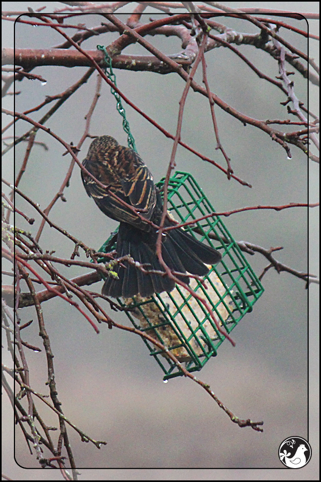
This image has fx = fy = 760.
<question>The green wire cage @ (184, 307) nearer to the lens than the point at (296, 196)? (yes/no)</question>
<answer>yes</answer>
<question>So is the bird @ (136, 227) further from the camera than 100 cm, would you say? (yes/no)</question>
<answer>no</answer>
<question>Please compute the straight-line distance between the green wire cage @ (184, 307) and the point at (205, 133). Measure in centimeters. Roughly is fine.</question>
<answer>approximately 23 cm</answer>
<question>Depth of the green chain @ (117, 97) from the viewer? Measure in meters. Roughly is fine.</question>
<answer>approximately 0.64 m</answer>
